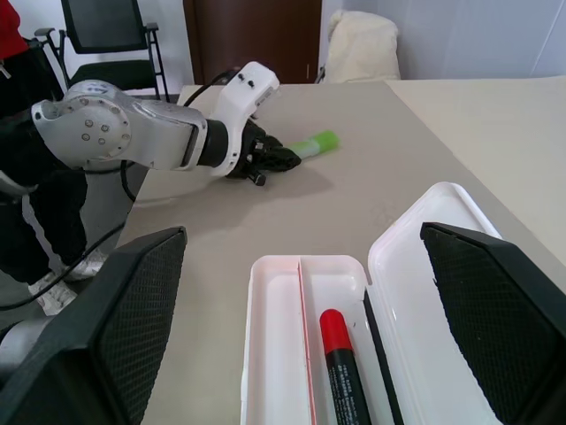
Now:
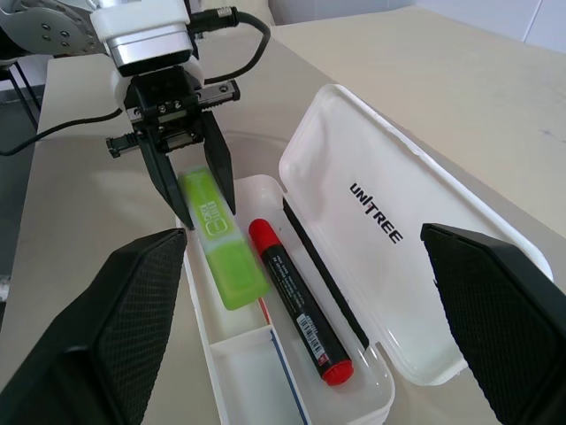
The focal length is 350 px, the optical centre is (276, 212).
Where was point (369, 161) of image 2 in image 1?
hidden
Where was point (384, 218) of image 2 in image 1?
hidden
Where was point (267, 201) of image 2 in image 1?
[348, 287]
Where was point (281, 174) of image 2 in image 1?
[369, 263]
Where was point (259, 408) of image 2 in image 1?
out of view
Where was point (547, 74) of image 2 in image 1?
out of view
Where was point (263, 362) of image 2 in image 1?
out of view
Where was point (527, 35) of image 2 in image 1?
out of view
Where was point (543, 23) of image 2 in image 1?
out of view
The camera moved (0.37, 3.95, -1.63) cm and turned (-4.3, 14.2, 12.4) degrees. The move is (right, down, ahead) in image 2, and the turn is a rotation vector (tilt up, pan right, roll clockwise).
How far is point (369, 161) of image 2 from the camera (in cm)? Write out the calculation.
In image 1: hidden, so can't triangulate
Depth ≈ 21.6 cm
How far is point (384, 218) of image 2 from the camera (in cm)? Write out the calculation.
In image 1: hidden, so can't triangulate
Depth ≈ 20.1 cm
